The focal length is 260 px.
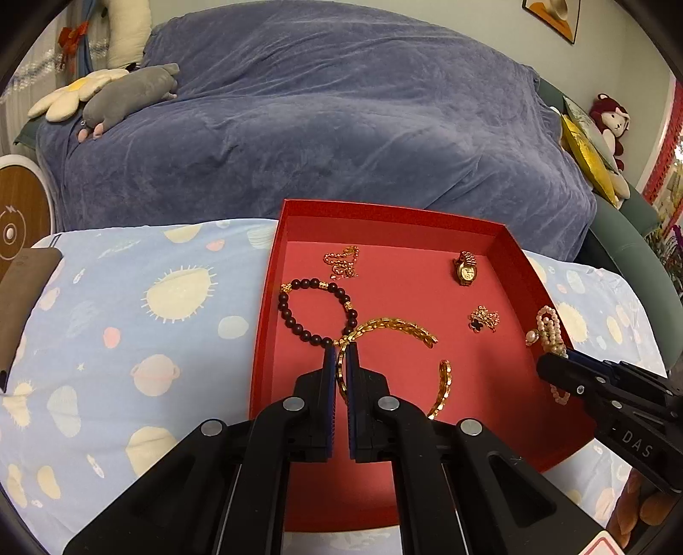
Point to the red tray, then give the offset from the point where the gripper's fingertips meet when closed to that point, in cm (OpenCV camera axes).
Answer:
(386, 215), offset (4.1, -10.3, 11.4)

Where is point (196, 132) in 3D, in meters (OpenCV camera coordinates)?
(-0.383, -0.402, 0.525)

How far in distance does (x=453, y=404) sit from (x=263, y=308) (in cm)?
15.1

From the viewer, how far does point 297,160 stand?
1.959 ft

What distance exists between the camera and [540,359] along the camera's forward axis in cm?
13.0

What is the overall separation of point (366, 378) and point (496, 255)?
24.9cm

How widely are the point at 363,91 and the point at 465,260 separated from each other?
84.6cm

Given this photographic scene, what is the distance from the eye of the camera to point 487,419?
164mm

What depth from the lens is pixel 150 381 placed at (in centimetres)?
14.6

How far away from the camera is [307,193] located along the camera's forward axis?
2.121 ft

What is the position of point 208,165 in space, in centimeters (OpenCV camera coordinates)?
(-35.1, -31.7, 57.3)

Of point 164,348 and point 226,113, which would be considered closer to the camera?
point 164,348

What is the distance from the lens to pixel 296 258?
246 mm

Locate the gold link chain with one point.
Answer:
(396, 325)

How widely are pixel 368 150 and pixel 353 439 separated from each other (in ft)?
2.156

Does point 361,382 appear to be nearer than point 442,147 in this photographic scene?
Yes

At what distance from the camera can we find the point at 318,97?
68.9 cm

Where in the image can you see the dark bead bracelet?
[317,309]

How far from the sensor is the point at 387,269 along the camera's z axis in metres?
0.252

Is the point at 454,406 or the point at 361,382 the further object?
the point at 454,406
